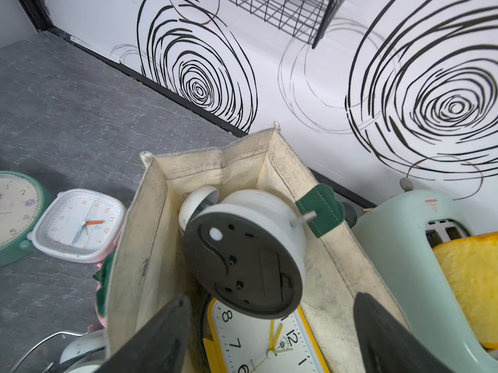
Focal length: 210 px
Left or right: where is the canvas bag located at x=237, y=161 relative to the jaws?
Answer:
Left
For the hand to aim right at the canvas bag located at x=237, y=161, up or down according to its camera?
Answer:
Up
